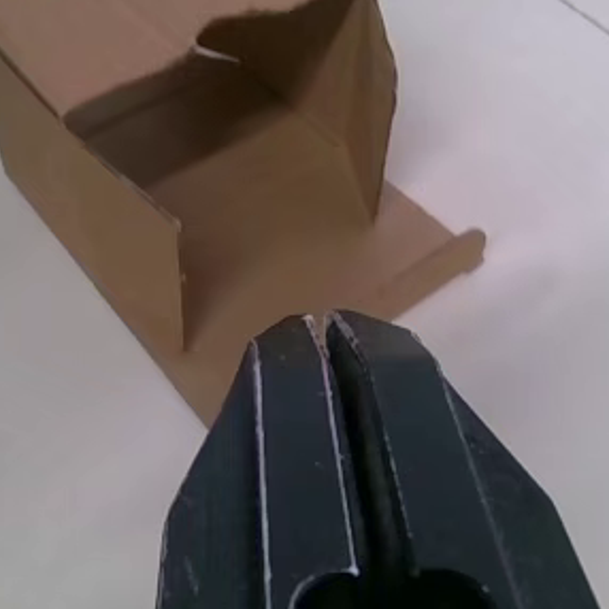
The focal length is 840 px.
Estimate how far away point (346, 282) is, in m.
0.261
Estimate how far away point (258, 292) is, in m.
0.257
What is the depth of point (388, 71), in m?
0.256
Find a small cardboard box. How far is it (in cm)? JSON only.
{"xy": [209, 7], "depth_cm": 24.4}
